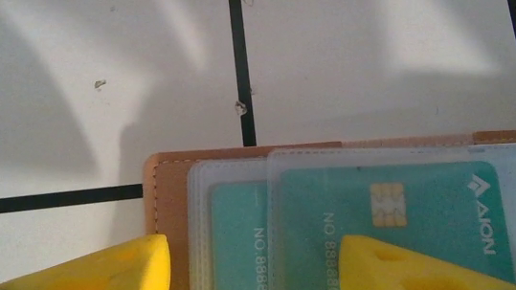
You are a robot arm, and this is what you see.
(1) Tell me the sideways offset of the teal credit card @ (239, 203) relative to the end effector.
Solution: 3 millimetres left
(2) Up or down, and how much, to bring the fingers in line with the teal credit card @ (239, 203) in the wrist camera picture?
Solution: 10 millimetres up
